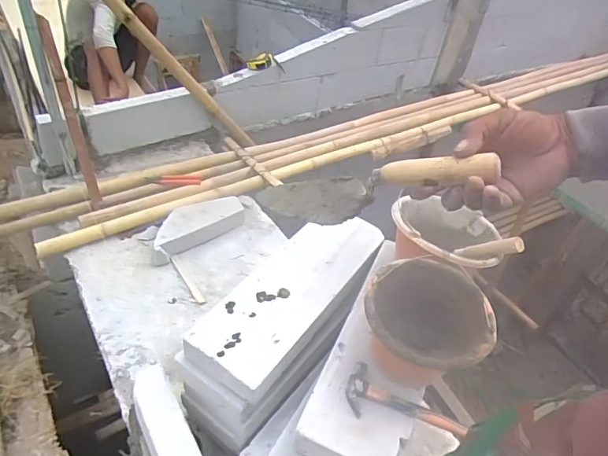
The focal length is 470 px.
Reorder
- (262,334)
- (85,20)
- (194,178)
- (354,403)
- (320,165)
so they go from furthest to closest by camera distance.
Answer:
(85,20), (320,165), (194,178), (262,334), (354,403)

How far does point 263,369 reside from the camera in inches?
37.70

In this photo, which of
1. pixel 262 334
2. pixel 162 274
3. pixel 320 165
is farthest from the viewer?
pixel 320 165

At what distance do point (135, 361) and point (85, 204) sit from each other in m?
0.636

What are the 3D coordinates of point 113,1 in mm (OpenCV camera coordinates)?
(-619, -734, 1520)

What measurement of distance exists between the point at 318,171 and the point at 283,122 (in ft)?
1.553

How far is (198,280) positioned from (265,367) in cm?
71.9

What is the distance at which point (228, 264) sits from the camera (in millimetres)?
1693

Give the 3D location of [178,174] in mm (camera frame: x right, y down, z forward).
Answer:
(-518, -219, 1932)

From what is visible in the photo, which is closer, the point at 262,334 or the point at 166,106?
the point at 262,334

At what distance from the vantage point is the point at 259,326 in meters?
1.035

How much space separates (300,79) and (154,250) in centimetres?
119.8

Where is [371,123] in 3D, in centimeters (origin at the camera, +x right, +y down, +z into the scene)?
(35.0, -54.6, 243.4)

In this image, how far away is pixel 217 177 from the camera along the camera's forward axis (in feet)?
6.376

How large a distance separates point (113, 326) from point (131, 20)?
3.494ft

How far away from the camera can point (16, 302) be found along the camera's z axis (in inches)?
76.20

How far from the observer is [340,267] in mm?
1215

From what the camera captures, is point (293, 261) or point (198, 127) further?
point (198, 127)

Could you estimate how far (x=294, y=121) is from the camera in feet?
8.324

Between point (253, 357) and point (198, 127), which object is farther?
point (198, 127)

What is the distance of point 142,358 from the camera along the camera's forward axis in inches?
53.50

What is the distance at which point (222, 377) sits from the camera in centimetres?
96.9

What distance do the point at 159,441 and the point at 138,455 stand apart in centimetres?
19.9
